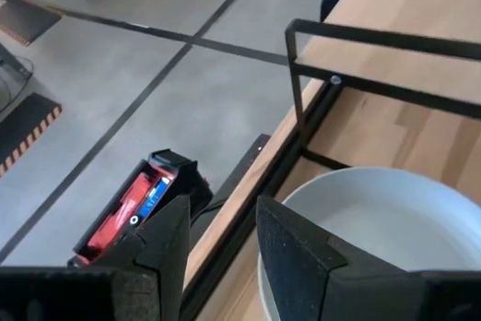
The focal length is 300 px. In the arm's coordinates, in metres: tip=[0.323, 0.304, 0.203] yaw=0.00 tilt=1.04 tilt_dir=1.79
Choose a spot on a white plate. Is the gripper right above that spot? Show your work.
White plate: pixel (395, 213)
Where the gripper would land: (292, 311)
Gap right in the picture ~ 0.108 m
Gap up in the picture ~ 0.076 m
Picture right, in the arm's axes = (cos(yaw), sin(yaw)) = (cos(0.00), sin(0.00)) = (1.000, 0.000)
Picture up, in the arm's axes = (-sin(yaw), cos(yaw)) = (0.000, 1.000)
Move = gap right * picture right + gap up * picture up = 0.108 * (1.000, 0.000) + 0.076 * (0.000, 1.000) = (0.108, 0.076) m
New position = tip + move = (0.323, 0.304) + (0.108, 0.076) = (0.431, 0.380) m
Distance to move = sqrt(0.108**2 + 0.076**2) = 0.132 m
Lined up (within 0.02 m)? 0.132 >= 0.02, so no
